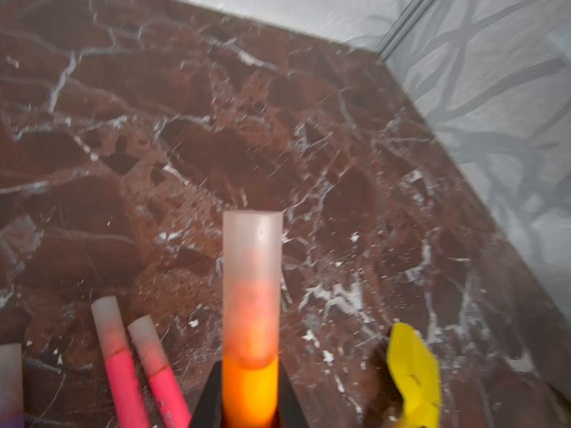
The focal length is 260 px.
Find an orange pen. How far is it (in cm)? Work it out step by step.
Position in the image: (252, 229)
Opposite edges: (223, 335), (278, 336)
Span in the image = √((278 - 223)² + (336 - 335)²) = 55 px
Actual span ≈ 1.4 cm
Depth = focal length × actual span / span in the image = 260 × 1.4 / 55 = 6.6 cm
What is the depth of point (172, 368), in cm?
18.4
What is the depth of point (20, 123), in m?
0.213
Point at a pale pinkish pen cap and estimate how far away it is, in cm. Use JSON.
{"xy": [145, 338], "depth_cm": 17.5}
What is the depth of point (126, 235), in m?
0.209
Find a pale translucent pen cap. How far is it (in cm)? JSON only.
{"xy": [106, 313], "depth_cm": 17.1}
